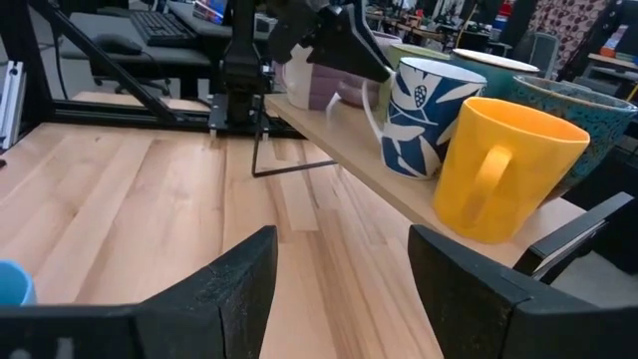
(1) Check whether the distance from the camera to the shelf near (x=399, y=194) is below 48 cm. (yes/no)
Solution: yes
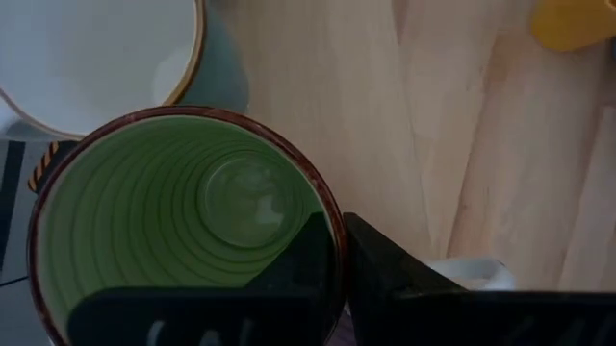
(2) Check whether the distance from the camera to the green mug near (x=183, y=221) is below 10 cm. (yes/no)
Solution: no
